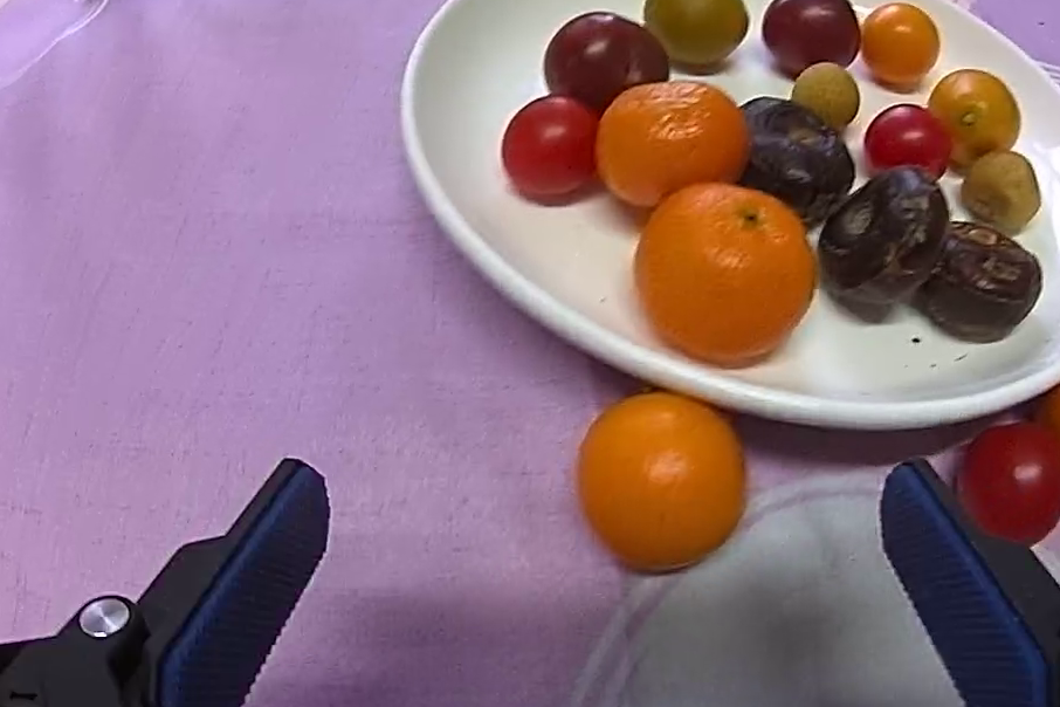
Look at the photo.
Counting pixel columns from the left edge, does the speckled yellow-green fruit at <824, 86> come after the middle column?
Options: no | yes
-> yes
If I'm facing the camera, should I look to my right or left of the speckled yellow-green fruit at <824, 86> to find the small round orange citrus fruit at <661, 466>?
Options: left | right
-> right
